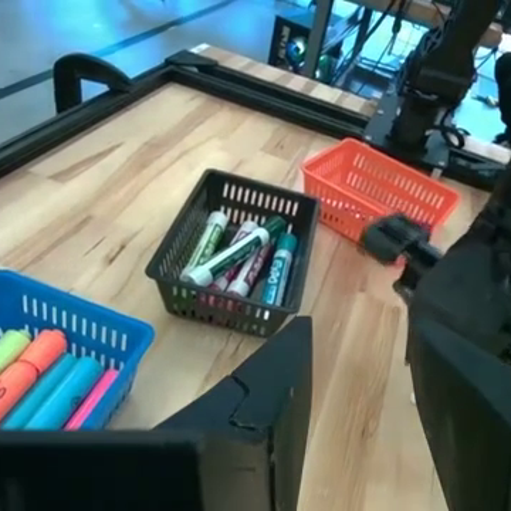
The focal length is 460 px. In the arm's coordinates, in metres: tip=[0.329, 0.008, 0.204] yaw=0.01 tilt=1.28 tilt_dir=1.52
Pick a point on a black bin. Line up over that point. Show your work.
Black bin: pixel (237, 254)
Spot straight below the gripper: below the image
Offset right in the image: about -0.052 m
Offset up in the image: about 0.239 m
Image right, in the arm's axes = (cos(yaw), sin(yaw)) = (cos(0.01), sin(0.01)) = (1.000, 0.010)
Image up, in the arm's axes = (-sin(yaw), cos(yaw)) = (-0.010, 1.000)
Move = offset right * image right + offset up * image up = -0.052 * (1.000, 0.010) + 0.239 * (-0.010, 1.000) = (-0.054, 0.238) m
Target = tip + move = (0.329, 0.008) + (-0.054, 0.238) = (0.275, 0.246) m
Distance to move = sqrt((-0.054)^2 + 0.238^2) = 0.244 m
Lined up before moving (within 0.02 m)? 0.244 >= 0.02, so no
